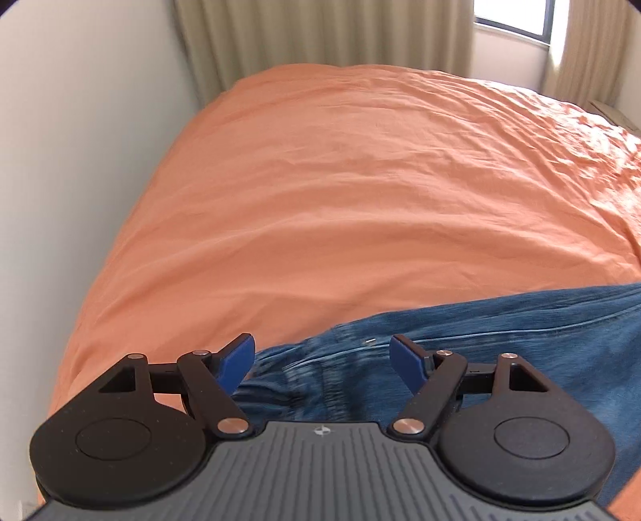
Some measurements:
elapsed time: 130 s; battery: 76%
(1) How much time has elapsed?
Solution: The elapsed time is 130 s.
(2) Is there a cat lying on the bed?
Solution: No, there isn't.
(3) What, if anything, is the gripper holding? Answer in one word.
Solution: Nothing
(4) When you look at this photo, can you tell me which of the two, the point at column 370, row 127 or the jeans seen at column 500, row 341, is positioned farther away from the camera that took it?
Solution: point at column 370, row 127
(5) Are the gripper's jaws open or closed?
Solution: Open
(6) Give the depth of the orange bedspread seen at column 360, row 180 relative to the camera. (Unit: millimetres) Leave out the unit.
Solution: 376
